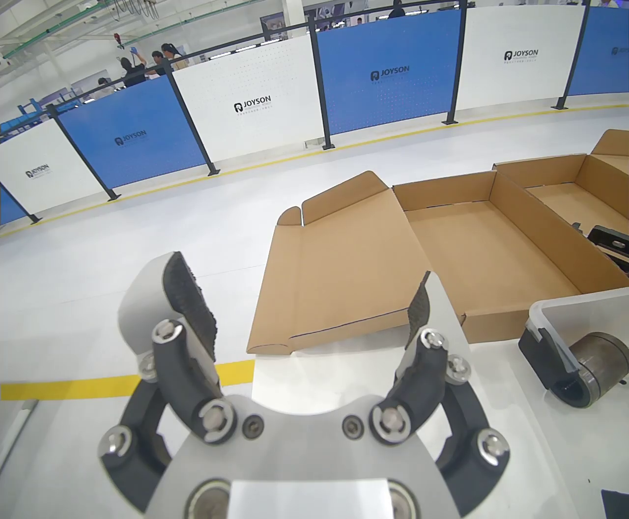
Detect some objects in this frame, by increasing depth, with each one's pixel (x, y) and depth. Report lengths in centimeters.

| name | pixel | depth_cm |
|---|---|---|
| black plastic part | [469, 478] | 5.7 |
| black plastic part | [136, 474] | 5.8 |
| black plastic part | [420, 390] | 6.8 |
| open brown cardboard box | [351, 261] | 38.3 |
| blue partition panel | [380, 72] | 203.7 |
| white partition panel | [265, 97] | 211.9 |
| blue partition panel | [141, 131] | 220.8 |

